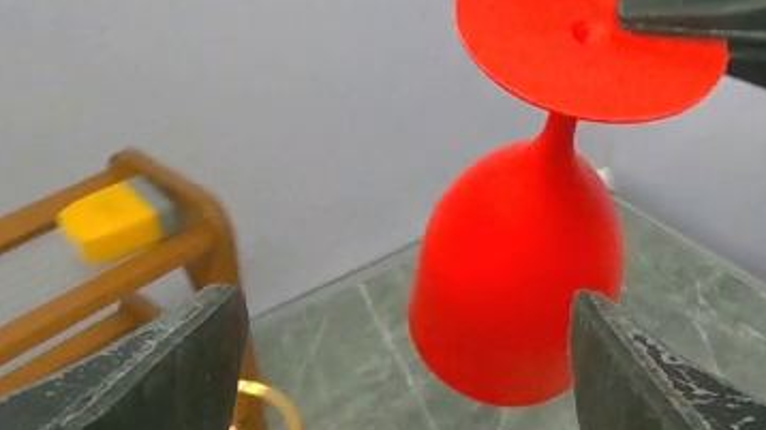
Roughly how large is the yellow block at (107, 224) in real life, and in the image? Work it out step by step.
True size ≈ 4.4 cm
Edges: (73, 240), (153, 205)
Size in pixels = √((153 - 73)² + (240 - 205)²) = 87 px
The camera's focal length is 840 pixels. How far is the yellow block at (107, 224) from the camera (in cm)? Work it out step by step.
Distance from the camera = focal length × true size / size in pixels = 840 × 4.4 / 87 = 42.5 cm
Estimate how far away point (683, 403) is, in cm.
9.8
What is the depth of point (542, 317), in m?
0.29
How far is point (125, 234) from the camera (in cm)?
43.6
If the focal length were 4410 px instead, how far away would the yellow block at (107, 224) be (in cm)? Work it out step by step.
Distance from the camera = focal length × true size / size in pixels = 4410 × 4.4 / 87 = 223.0 cm
